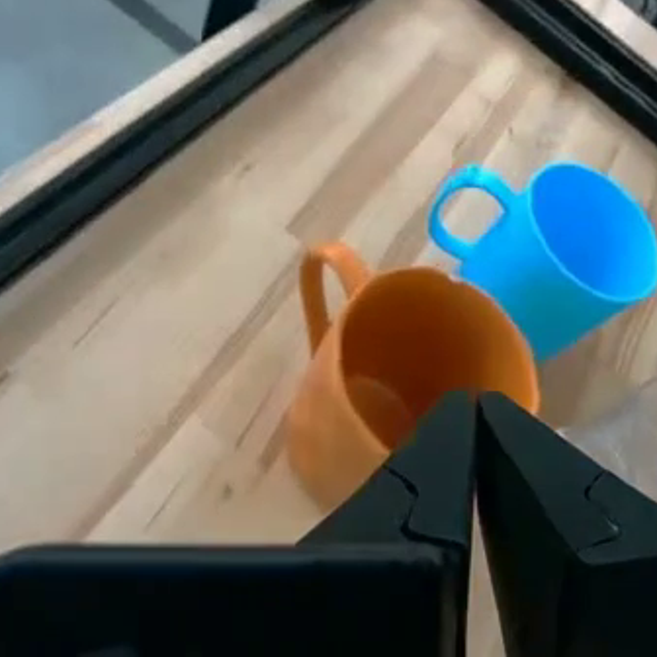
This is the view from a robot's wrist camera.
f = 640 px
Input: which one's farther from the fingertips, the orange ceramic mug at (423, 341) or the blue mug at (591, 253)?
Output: the blue mug
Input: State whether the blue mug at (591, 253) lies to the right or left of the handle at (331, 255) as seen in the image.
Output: right
